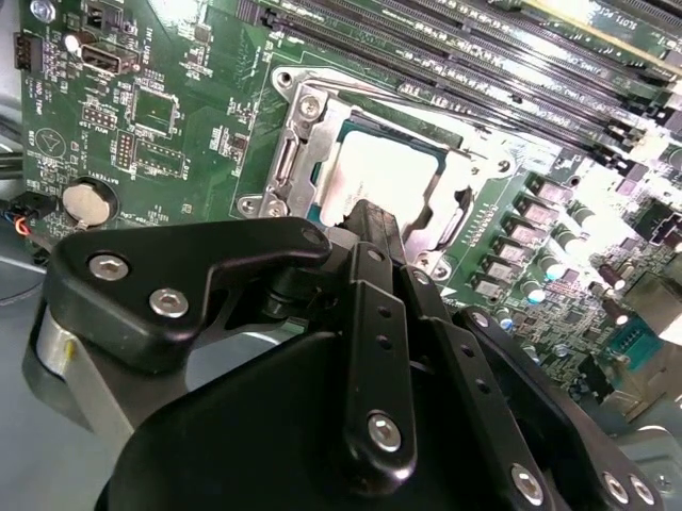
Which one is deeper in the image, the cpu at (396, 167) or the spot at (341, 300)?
cpu at (396, 167)
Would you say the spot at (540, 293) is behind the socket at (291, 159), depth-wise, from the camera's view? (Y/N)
Y
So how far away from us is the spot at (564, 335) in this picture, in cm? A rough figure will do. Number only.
22
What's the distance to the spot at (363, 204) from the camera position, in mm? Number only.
162
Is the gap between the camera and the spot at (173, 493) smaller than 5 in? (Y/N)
Y
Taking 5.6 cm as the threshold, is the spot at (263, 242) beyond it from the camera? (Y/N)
Y
